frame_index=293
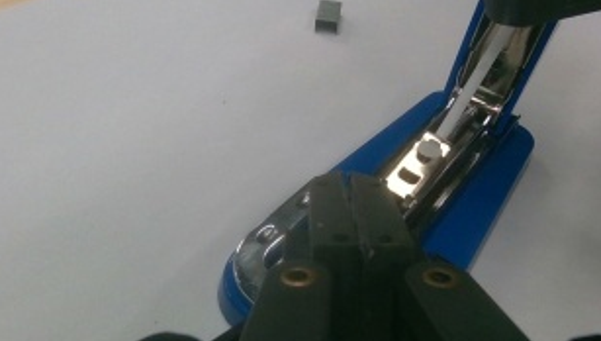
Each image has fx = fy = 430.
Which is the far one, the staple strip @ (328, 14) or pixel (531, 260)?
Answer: The staple strip @ (328, 14).
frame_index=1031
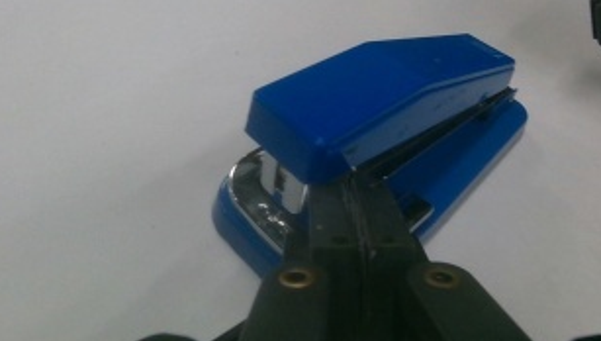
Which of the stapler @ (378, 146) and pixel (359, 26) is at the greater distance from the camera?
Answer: Pixel (359, 26).
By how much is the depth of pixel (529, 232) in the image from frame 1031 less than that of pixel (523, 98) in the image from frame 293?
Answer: 5.8 centimeters.
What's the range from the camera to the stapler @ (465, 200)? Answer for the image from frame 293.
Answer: 14.4 centimeters.
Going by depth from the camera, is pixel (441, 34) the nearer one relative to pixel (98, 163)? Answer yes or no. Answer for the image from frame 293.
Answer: No.
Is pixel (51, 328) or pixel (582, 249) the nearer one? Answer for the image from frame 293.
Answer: Pixel (51, 328).
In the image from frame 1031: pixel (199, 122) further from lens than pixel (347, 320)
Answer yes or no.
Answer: Yes.
